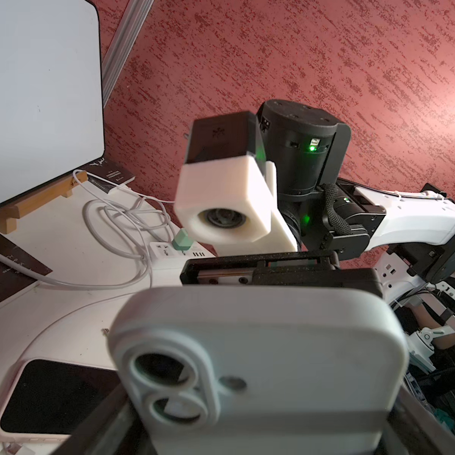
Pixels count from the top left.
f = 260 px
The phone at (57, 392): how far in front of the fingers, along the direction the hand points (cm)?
11 cm
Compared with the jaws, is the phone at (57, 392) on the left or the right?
left
